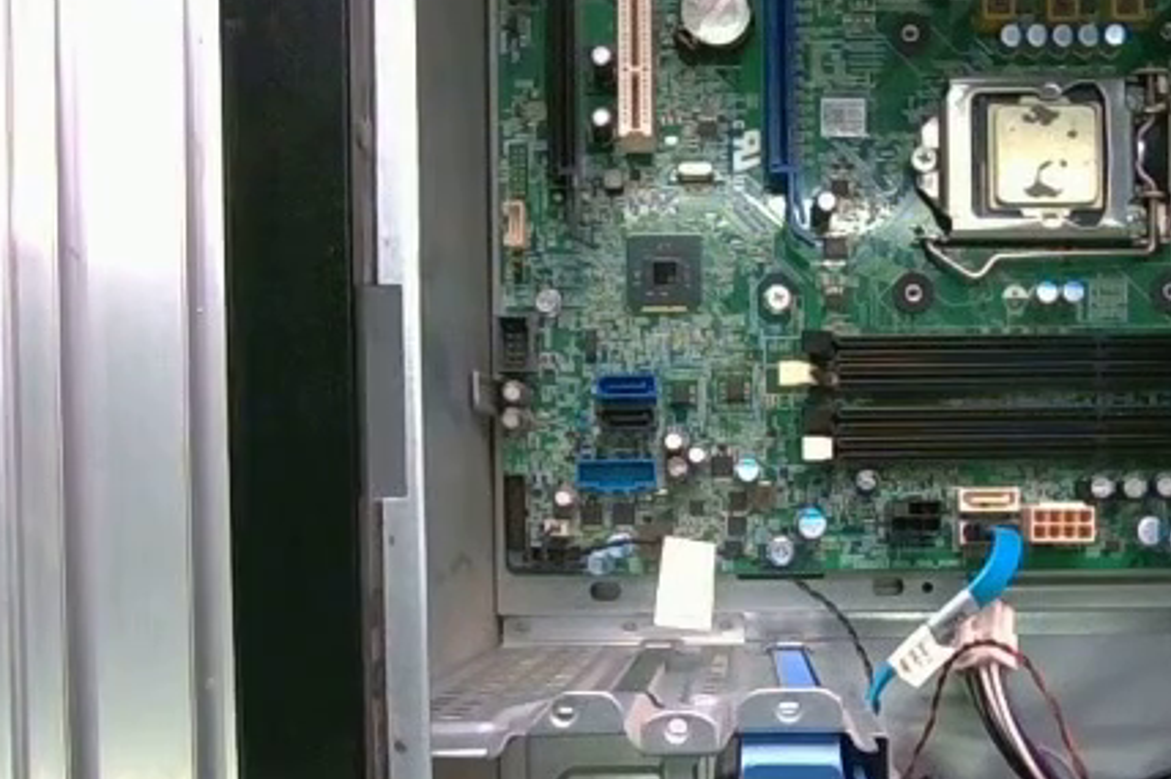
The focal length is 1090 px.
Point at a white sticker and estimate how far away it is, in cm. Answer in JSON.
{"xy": [685, 558], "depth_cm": 26.6}
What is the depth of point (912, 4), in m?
0.31
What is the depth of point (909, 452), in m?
0.31
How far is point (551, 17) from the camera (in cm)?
30.9
